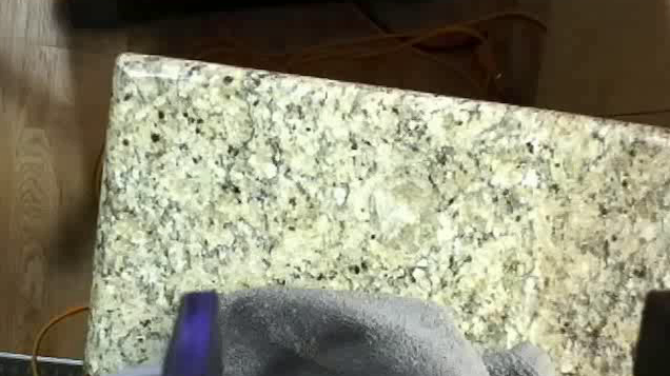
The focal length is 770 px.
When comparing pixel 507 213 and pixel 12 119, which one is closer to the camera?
pixel 507 213

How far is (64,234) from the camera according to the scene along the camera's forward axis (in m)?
1.40

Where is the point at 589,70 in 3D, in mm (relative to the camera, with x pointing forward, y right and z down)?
(1235, 390, -179)

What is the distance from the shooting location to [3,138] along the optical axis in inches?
54.33

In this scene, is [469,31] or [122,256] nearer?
[122,256]

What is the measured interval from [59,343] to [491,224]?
1.05 meters

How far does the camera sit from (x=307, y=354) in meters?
0.56

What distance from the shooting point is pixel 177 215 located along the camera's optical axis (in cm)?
57.6

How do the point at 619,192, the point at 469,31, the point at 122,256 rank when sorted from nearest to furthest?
1. the point at 122,256
2. the point at 619,192
3. the point at 469,31

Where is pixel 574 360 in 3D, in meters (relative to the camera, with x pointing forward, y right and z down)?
(0.620, 0.191, 0.139)

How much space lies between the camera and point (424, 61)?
4.835 ft

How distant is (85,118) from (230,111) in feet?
2.97

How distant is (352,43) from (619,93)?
1.722 ft

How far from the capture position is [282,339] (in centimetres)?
56.7

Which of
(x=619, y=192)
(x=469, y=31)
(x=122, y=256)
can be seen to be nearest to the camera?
(x=122, y=256)

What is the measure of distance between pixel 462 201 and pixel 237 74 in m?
0.20

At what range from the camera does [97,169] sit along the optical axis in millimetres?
1404

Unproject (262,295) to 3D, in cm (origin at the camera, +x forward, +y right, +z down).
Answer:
(56.4, -5.4, 8.0)

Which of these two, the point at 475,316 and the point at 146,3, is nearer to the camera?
the point at 475,316

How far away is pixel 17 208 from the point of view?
1.39 m

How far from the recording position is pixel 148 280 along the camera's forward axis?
57.5 cm

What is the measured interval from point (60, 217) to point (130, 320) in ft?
2.94

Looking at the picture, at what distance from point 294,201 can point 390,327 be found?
12.0cm
